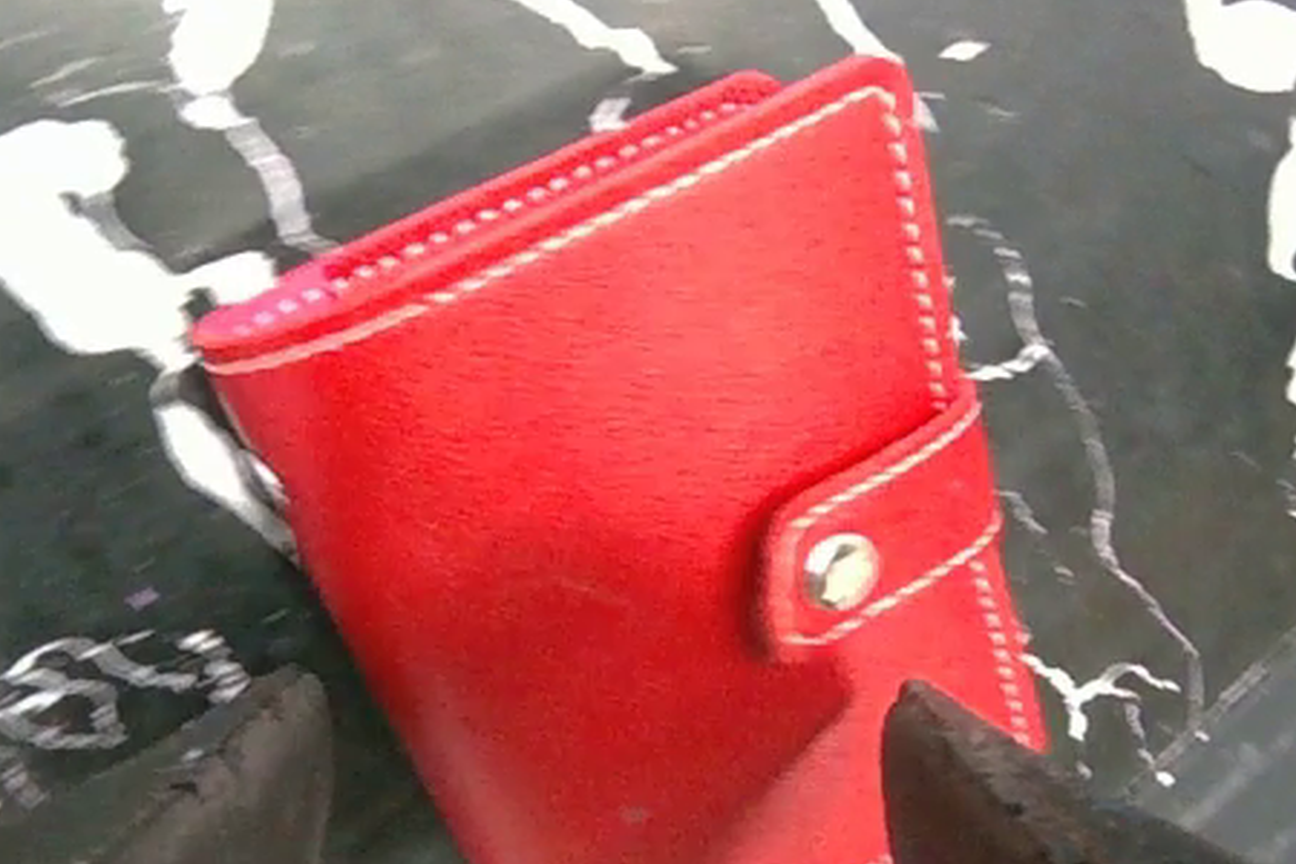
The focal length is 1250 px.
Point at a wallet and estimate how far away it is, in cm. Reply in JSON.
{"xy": [603, 404], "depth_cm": 12.8}
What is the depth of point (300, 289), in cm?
12.5
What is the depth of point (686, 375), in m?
0.130
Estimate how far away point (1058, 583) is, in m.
0.200
